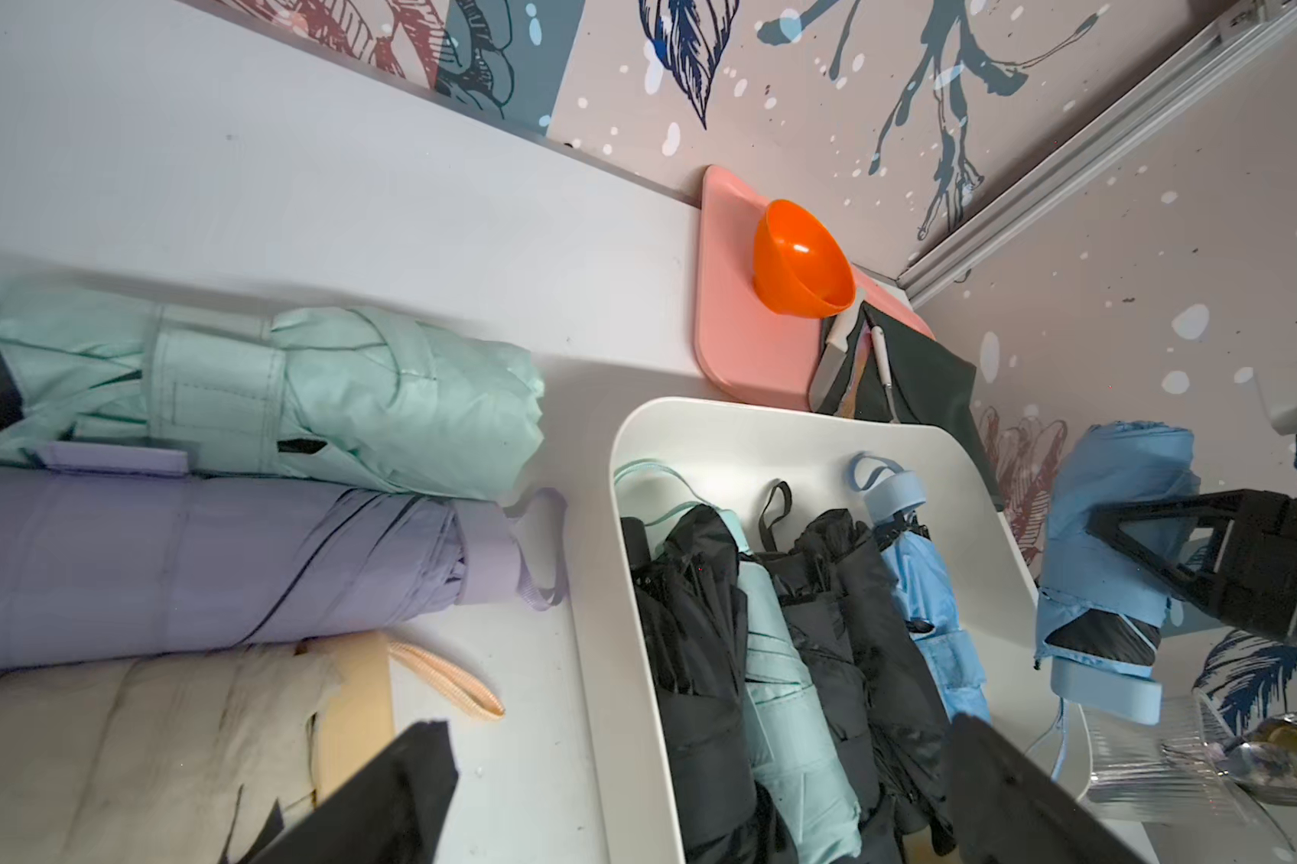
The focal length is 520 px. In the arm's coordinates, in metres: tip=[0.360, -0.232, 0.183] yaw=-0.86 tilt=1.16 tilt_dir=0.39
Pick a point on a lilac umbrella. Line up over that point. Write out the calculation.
Lilac umbrella: at (212, 564)
Going straight down, the gripper lands at: (455, 779)
Error right in the image ≈ -0.096 m
Error up in the image ≈ 0.047 m
Image right, in the arm's axes = (cos(yaw), sin(yaw)) = (cos(-0.86), sin(-0.86)) = (0.652, -0.758)
Image up, in the arm's axes = (-sin(yaw), cos(yaw)) = (0.758, 0.652)
Move = error right × image right + error up × image up = -0.096 × (0.652, -0.758) + 0.047 × (0.758, 0.652) = (-0.027, 0.103) m
New position = tip + move = (0.360, -0.232) + (-0.027, 0.103) = (0.333, -0.129) m
Distance to move = √((-0.027)² + 0.103²) = 0.106 m
Lined up before the move (within 0.02 m)? 0.106 ≥ 0.02, so no
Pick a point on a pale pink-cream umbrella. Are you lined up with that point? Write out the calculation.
Pale pink-cream umbrella: at (133, 755)
Going straight down, the gripper lands at: (455, 779)
Error right in the image ≈ -0.094 m
Error up in the image ≈ 0.001 m
Image right, in the arm's axes = (cos(yaw), sin(yaw)) = (cos(-0.86), sin(-0.86)) = (0.652, -0.758)
Image up, in the arm's axes = (-sin(yaw), cos(yaw)) = (0.758, 0.652)
Move = error right × image right + error up × image up = -0.094 × (0.652, -0.758) + 0.001 × (0.758, 0.652) = (-0.061, 0.072) m
New position = tip + move = (0.360, -0.232) + (-0.061, 0.072) = (0.299, -0.160) m
Distance to move = √((-0.061)² + 0.072²) = 0.094 m
Lined up (within 0.02 m)? 0.094 ≥ 0.02, so no
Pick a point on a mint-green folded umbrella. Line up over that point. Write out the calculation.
Mint-green folded umbrella: at (292, 388)
Going straight down, the gripper lands at: (455, 779)
Error right in the image ≈ -0.096 m
Error up in the image ≈ 0.103 m
Image right, in the arm's axes = (cos(yaw), sin(yaw)) = (cos(-0.86), sin(-0.86)) = (0.652, -0.758)
Image up, in the arm's axes = (-sin(yaw), cos(yaw)) = (0.758, 0.652)
Move = error right × image right + error up × image up = -0.096 × (0.652, -0.758) + 0.103 × (0.758, 0.652) = (0.015, 0.140) m
New position = tip + move = (0.360, -0.232) + (0.015, 0.140) = (0.375, -0.092) m
Distance to move = √(0.015² + 0.140²) = 0.141 m
Lined up before the move (within 0.02 m)? 0.141 ≥ 0.02, so no
